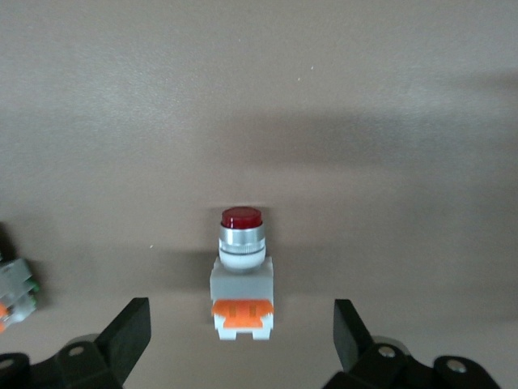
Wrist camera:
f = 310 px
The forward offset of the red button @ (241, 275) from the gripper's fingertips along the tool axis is 0.8 inches.
